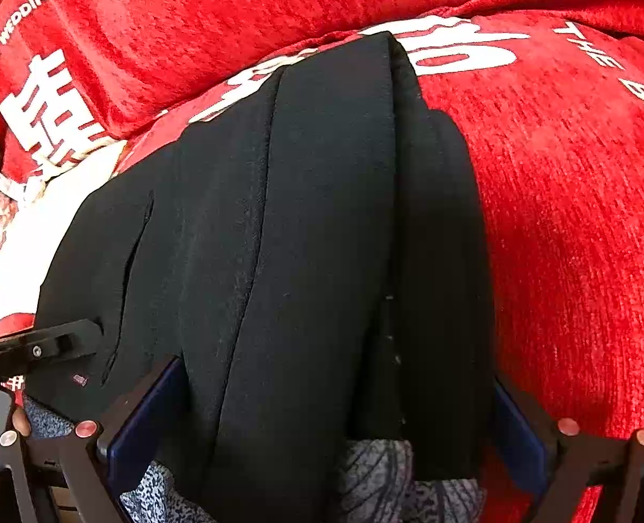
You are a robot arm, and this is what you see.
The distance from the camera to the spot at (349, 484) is 0.072 m.
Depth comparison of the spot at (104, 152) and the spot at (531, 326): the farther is the spot at (104, 152).
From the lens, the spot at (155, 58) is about 0.372 m away.
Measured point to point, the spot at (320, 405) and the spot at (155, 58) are 0.508 m apart.
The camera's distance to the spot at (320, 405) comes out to 0.081 m.
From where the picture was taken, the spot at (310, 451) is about 0.076 m away.
